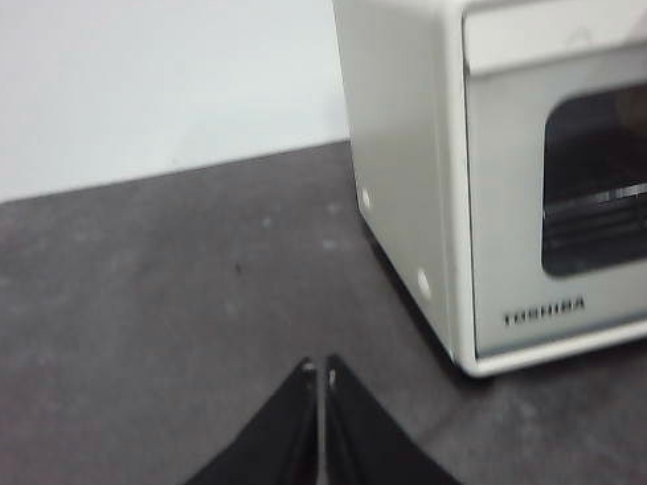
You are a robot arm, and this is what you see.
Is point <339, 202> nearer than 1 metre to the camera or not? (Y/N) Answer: Y
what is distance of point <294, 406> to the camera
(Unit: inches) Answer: 4 inches
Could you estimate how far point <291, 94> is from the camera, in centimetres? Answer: 70 centimetres
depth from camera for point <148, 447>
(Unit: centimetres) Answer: 32 centimetres
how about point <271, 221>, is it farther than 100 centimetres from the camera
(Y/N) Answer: N
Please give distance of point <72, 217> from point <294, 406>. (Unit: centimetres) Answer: 59 centimetres
